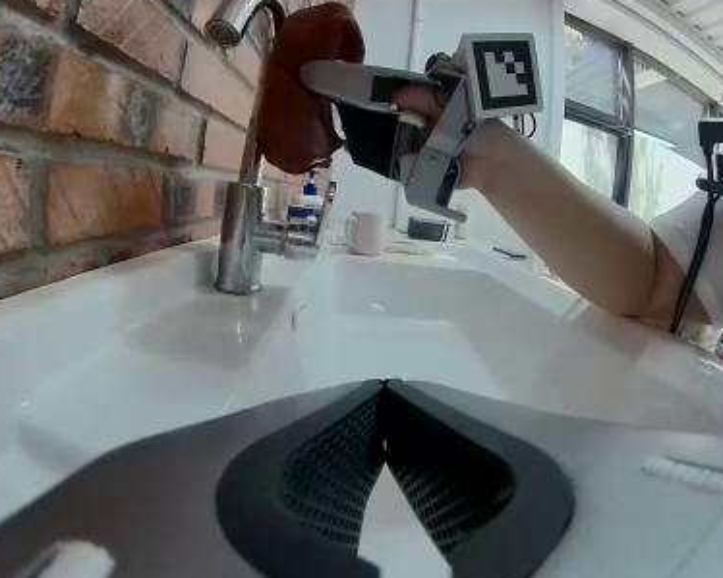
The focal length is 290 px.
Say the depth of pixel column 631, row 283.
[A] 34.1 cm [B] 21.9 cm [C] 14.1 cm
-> B
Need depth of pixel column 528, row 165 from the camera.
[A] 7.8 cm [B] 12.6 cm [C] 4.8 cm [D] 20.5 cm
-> D
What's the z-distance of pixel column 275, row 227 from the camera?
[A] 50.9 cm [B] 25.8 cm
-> B
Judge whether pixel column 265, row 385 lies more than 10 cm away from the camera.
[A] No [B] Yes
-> B
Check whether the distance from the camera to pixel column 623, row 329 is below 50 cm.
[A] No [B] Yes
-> B
